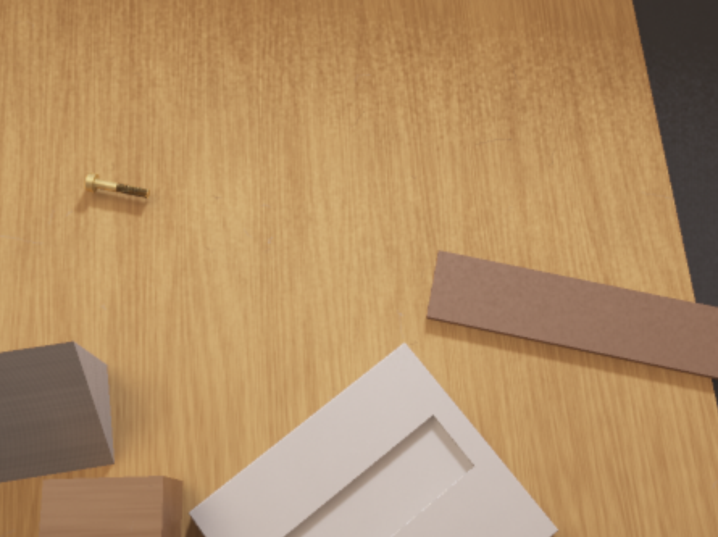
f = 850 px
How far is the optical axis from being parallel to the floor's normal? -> Roughly 17 deg.
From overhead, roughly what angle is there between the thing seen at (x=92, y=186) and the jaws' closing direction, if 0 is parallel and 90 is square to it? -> Roughly 12 deg.
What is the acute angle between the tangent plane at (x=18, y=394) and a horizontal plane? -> Roughly 50 deg.
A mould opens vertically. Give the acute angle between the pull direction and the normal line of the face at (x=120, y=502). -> Roughly 0 deg.
